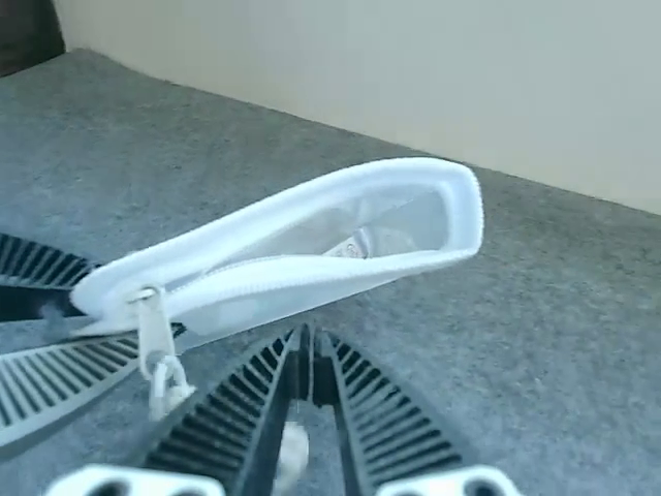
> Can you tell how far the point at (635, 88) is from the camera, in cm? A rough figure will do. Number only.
37
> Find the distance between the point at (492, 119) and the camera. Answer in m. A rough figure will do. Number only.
0.44
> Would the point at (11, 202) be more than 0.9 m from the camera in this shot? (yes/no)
No
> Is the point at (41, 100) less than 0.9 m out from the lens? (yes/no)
Yes
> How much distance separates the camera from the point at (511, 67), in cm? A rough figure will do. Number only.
40
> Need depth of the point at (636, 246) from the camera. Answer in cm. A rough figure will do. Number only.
38
